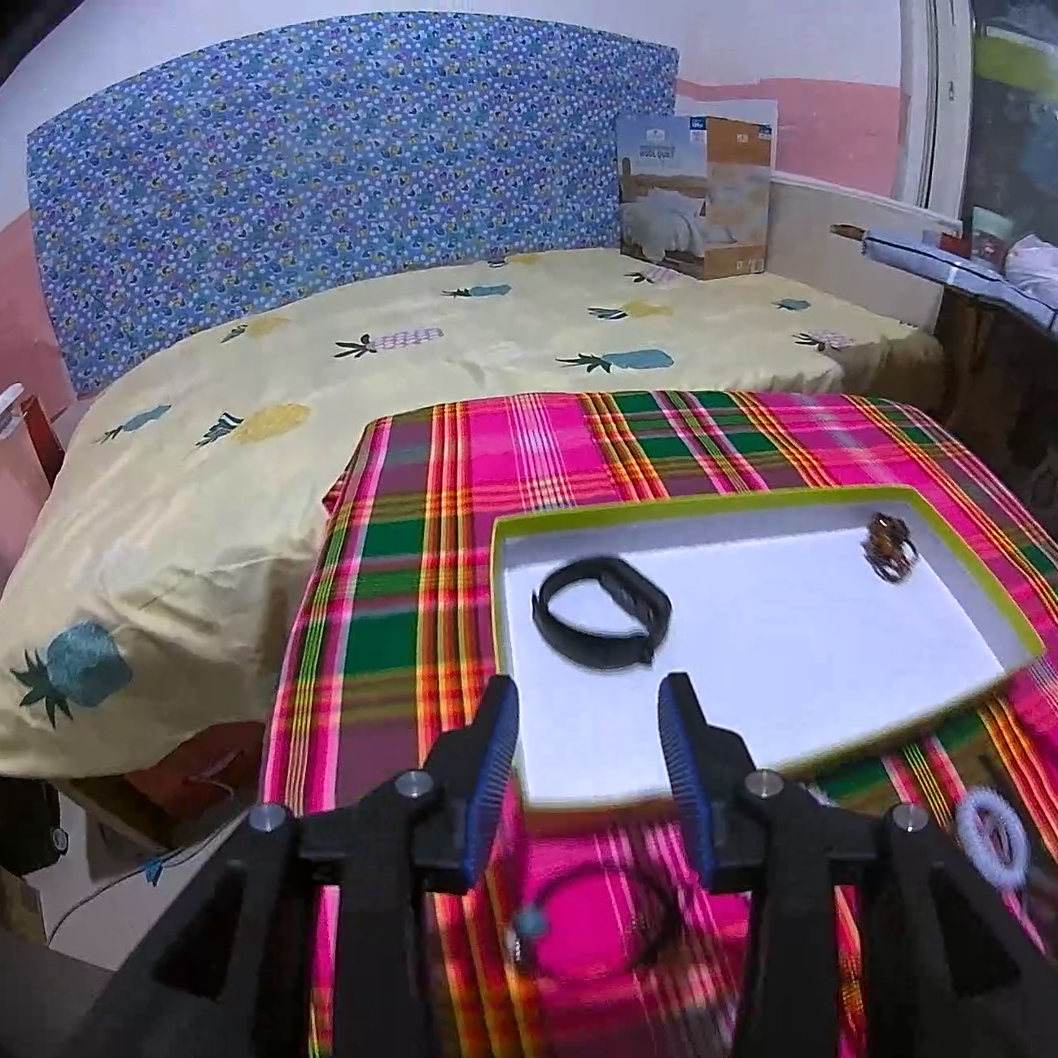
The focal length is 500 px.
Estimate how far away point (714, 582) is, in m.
0.261
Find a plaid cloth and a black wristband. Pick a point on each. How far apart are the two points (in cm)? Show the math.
Plaid cloth: at (391, 644), depth ≈ 22.6 cm
Black wristband: at (599, 652), depth ≈ 21.9 cm
Offset in the image plane ≈ 10.0 cm
Depth offset = 22.6 - 21.9 = 0.7 cm
Total distance = sqrt(offset in the image plane^2 + depth offset^2) = sqrt(10.0^2 + 0.7^2) = 10.0 cm
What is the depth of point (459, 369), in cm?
66.4
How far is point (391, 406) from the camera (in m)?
0.579
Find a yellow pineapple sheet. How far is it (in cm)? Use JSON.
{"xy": [155, 585], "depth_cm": 33.9}
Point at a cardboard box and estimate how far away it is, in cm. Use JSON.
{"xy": [694, 177], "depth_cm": 105.5}
